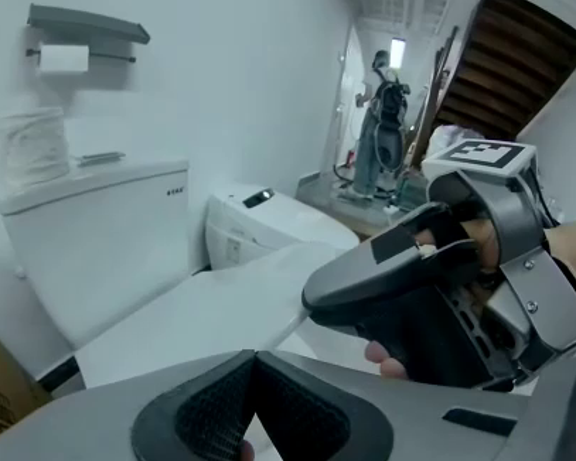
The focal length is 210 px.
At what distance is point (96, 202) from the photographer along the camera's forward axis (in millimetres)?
254

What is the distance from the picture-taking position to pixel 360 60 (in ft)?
9.720

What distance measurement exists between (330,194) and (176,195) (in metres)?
1.994

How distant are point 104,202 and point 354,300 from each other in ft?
1.215

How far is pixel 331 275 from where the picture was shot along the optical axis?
0.444 feet

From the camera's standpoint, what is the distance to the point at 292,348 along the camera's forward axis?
1.333ft

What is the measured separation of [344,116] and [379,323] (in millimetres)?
3505

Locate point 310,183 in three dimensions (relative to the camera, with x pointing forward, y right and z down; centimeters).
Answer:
(249.4, 26.7, -55.0)

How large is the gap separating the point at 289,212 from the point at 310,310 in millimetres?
800

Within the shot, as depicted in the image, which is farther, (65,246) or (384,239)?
(65,246)

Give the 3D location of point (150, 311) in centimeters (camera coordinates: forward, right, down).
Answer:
(35.9, -27.5, 16.5)

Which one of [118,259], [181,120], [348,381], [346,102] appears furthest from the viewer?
[346,102]

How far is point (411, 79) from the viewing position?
3420mm

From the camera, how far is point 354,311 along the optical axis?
141 mm

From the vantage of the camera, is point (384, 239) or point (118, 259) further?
point (118, 259)

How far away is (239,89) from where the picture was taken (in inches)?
34.62

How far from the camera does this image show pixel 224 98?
2.657 feet
